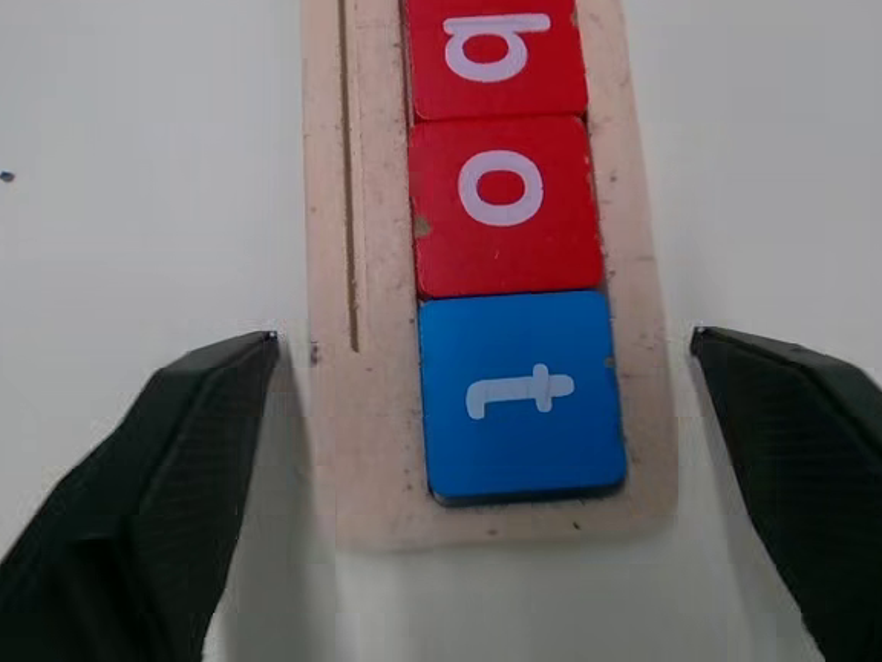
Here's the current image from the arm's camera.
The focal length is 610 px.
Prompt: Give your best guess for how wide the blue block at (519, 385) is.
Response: 30 millimeters.

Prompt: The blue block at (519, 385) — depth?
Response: 92 millimeters.

